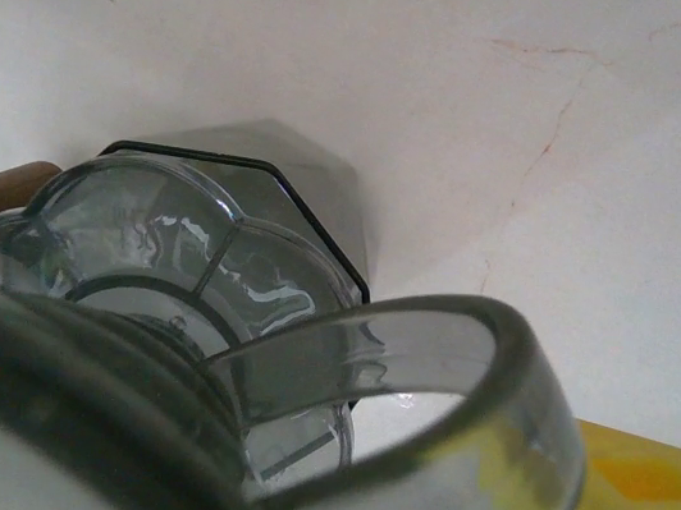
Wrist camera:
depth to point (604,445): 7.6 cm
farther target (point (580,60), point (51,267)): point (580,60)
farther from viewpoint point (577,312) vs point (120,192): point (577,312)
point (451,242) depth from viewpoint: 19.8 cm
